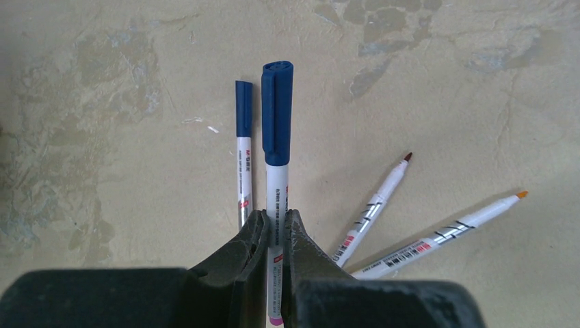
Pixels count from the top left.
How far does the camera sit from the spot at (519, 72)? About 18.4 centimetres from the camera.
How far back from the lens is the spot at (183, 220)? Around 23.0 centimetres.
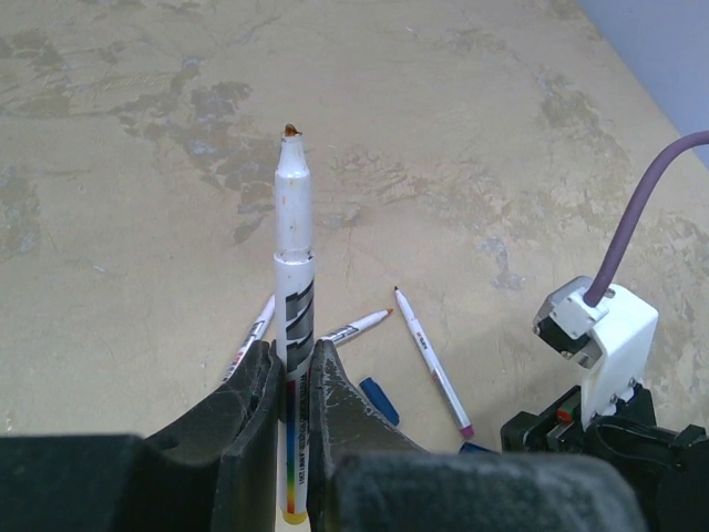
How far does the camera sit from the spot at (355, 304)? About 40.0 centimetres from the camera.
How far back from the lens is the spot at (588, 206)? Around 52.5 centimetres.
